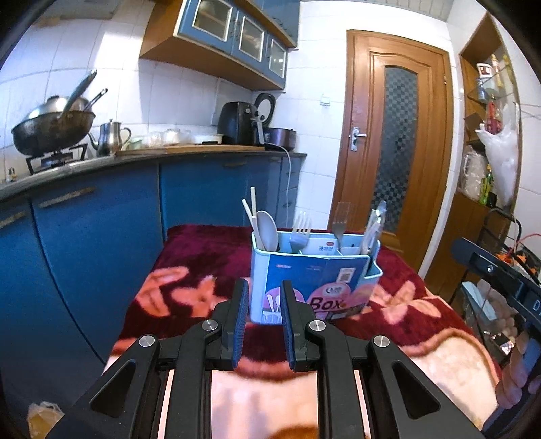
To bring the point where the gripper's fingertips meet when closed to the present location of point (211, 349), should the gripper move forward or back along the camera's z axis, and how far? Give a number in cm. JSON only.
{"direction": "back", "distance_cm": 6.2}

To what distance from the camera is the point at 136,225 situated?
1.652 feet

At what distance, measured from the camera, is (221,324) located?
0.264 feet

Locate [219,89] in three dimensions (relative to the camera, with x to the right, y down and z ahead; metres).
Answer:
(-0.322, -0.997, 1.197)

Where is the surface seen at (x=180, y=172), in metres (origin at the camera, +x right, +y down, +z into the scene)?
(-0.268, -0.185, 0.597)

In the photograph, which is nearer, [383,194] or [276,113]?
[383,194]

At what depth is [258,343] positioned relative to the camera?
23.3cm

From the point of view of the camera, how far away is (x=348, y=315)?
287 millimetres

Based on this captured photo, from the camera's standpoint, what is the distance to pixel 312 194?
1.618 metres

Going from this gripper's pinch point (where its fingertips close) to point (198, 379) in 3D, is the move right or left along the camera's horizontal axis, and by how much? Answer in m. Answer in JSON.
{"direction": "left", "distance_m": 0.020}

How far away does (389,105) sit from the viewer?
43.18 inches

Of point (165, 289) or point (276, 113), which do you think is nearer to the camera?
point (165, 289)

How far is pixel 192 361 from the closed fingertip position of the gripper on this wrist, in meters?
0.079

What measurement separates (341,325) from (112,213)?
553mm

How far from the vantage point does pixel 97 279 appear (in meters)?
0.408

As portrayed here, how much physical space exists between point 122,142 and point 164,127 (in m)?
0.313

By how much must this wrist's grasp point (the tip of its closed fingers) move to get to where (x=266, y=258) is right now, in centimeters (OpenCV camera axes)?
(0.1, -0.4, 9.7)

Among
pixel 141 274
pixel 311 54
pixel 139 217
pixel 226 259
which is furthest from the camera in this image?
pixel 311 54

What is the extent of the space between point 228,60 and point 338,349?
1.265m

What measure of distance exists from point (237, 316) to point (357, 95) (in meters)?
1.637

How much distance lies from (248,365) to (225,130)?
1.217 meters

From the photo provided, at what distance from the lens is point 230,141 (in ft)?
3.690

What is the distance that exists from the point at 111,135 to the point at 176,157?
17.00 inches

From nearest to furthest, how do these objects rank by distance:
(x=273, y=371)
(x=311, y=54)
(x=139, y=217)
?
(x=273, y=371) < (x=139, y=217) < (x=311, y=54)

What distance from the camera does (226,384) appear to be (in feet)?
0.577

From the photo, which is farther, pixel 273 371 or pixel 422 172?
pixel 422 172

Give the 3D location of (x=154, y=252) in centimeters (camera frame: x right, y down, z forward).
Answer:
(-34.8, 6.7, 58.2)
